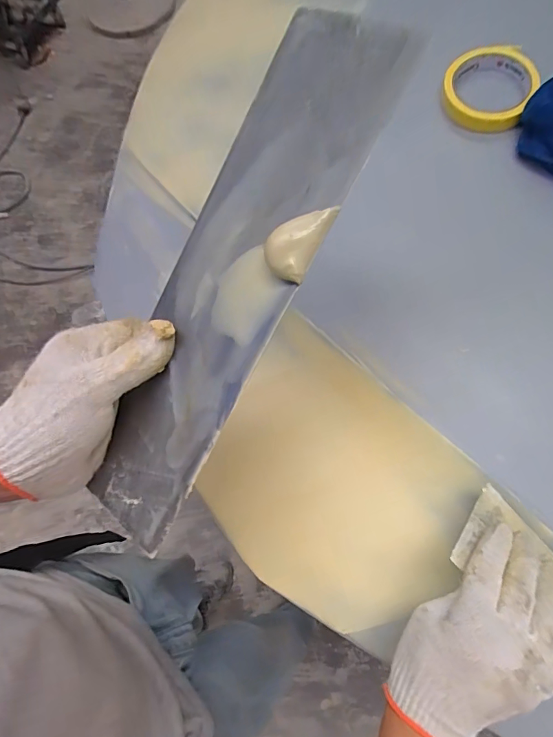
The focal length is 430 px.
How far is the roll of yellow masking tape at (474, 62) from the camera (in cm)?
45.0
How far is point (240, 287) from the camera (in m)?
0.261
